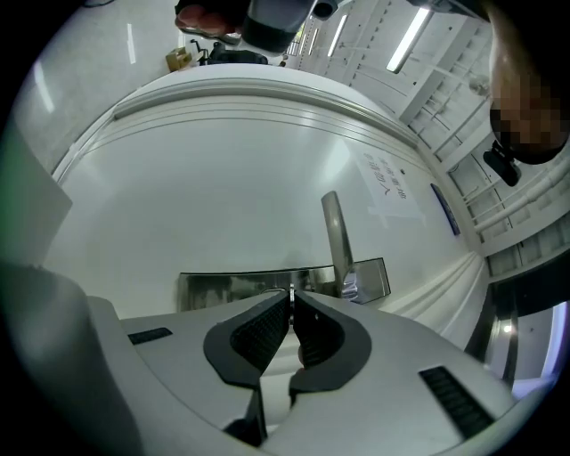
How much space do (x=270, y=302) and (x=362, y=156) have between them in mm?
465

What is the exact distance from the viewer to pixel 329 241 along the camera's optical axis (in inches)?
6.49

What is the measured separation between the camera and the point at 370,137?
0.465 meters

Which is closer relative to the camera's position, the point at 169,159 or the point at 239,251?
the point at 239,251

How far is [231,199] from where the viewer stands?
213 millimetres

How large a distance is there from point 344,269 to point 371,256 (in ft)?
0.415

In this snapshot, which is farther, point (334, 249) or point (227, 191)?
point (227, 191)

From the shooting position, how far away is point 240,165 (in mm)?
247

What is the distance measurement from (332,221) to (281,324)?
126 millimetres

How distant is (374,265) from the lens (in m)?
0.215

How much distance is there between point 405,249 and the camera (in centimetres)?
25.4

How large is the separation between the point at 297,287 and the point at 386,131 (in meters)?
0.951

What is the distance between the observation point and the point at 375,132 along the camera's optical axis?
52.3 centimetres

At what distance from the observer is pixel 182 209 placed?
186 mm

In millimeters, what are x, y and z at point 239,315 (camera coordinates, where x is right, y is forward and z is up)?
(-26, 62, -47)

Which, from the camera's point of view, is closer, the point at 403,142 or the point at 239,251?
the point at 239,251

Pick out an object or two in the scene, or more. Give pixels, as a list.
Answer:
- thin key (291, 293)

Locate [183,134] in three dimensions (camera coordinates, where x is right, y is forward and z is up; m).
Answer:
(-0.280, 0.260, 0.248)
